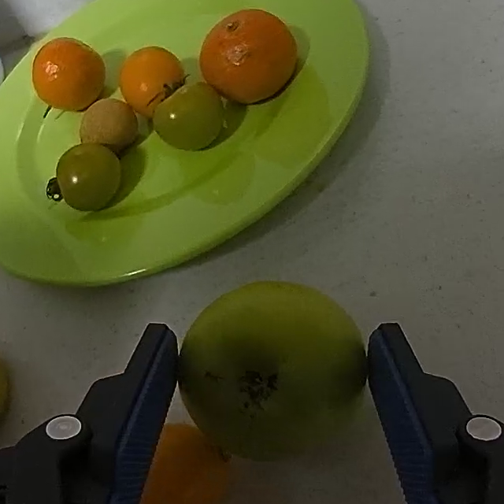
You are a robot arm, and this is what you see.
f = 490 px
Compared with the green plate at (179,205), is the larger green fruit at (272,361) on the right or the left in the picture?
right

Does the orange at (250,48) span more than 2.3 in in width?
no

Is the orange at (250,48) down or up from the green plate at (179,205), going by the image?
up

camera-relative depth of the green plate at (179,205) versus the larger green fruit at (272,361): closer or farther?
farther

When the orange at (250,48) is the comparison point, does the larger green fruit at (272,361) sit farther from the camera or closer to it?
closer

